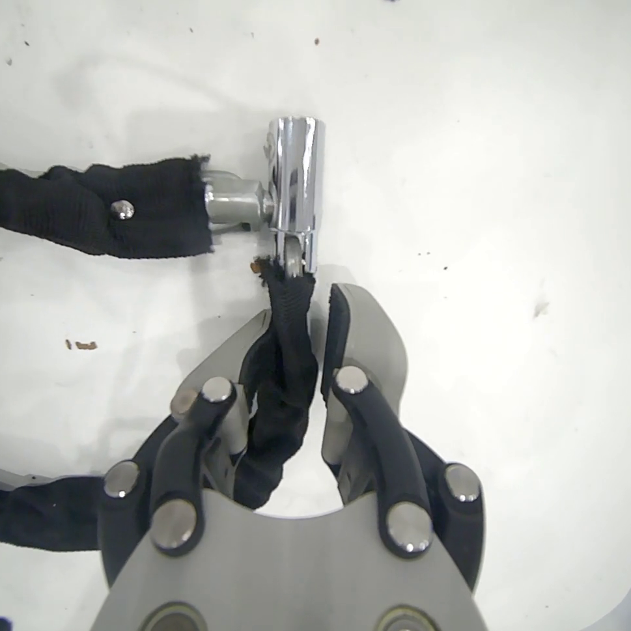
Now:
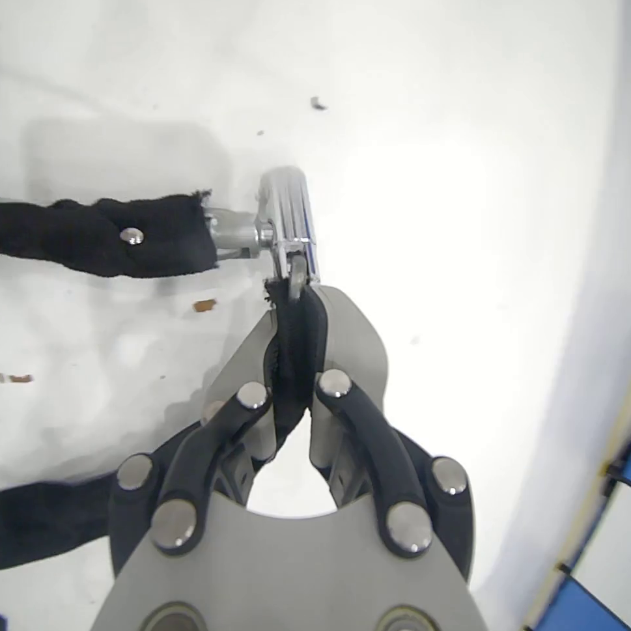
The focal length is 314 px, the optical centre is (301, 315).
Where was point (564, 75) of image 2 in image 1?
out of view
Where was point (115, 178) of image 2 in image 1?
[156, 122]
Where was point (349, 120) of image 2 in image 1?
[432, 12]
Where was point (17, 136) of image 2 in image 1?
[57, 87]
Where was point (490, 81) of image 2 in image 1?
out of view
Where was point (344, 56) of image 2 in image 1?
out of view
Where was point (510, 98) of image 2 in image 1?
out of view
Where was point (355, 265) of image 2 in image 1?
[449, 210]
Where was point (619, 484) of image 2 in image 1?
out of view
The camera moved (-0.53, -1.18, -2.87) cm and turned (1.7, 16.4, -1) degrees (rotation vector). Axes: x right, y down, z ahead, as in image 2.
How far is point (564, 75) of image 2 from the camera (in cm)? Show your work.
Same point in image 1: out of view, so can't triangulate
Depth by eye ≈ 18.0 cm
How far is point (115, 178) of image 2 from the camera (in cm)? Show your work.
Same point in image 1: (156, 122)
Lens distortion: too large to triangulate
Depth by eye ≈ 11.5 cm
